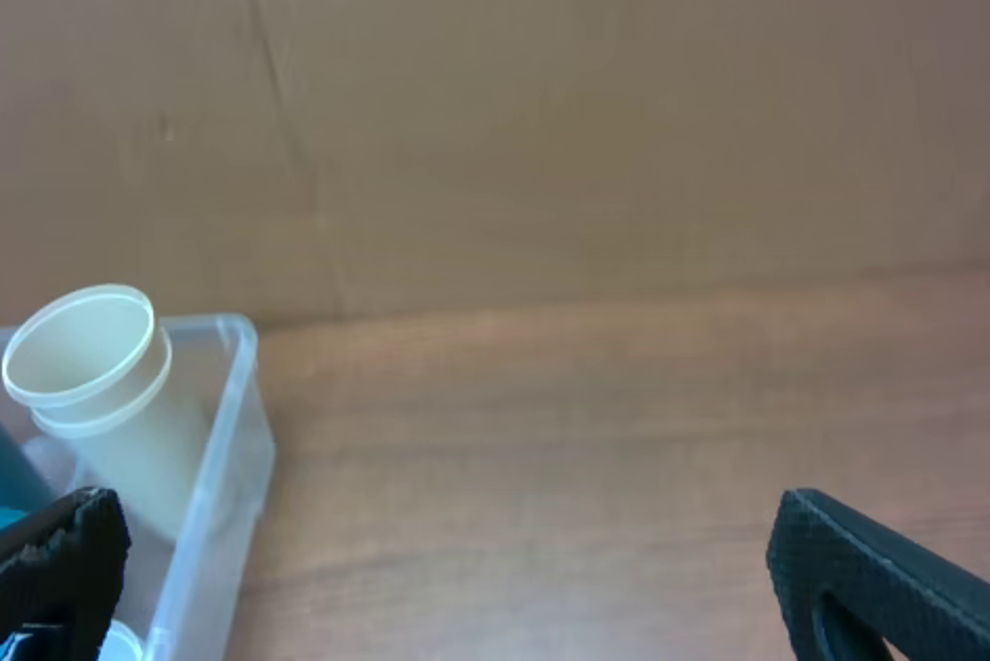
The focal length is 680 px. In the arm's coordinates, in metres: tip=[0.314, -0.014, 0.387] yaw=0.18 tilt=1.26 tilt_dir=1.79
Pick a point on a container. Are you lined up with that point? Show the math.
Container: at (181, 576)
Where the gripper would land, going straight down: below the picture
Offset right in the picture ≈ -0.172 m
Offset up in the picture ≈ 0.119 m
Picture right, in the arm's axes = (cos(yaw), sin(yaw)) = (cos(0.18), sin(0.18)) = (0.984, 0.179)
Picture up, in the arm's axes = (-sin(yaw), cos(yaw)) = (-0.179, 0.984)
Move = offset right × picture right + offset up × picture up = -0.172 × (0.984, 0.179) + 0.119 × (-0.179, 0.984) = (-0.191, 0.086) m
Target = tip + move = (0.314, -0.014) + (-0.191, 0.086) = (0.123, 0.072) m
Distance to move = √((-0.191)² + 0.086²) = 0.209 m
Lined up (within 0.02 m)? 0.209 ≥ 0.02, so no
